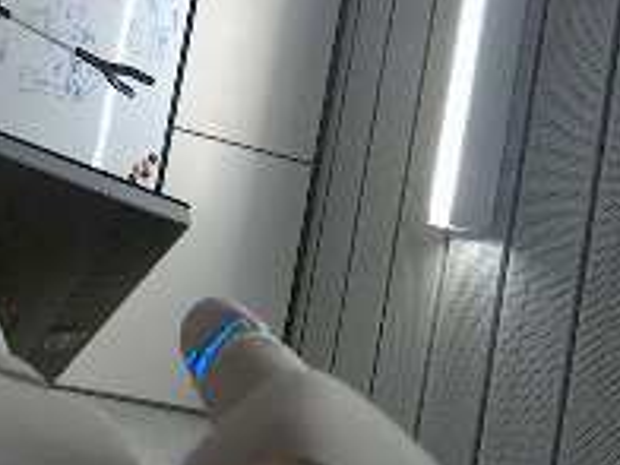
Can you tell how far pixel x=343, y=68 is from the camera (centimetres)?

Its depth is about 260.3 cm.

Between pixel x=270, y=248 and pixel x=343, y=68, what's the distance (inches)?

Around 24.9 in, point to point.

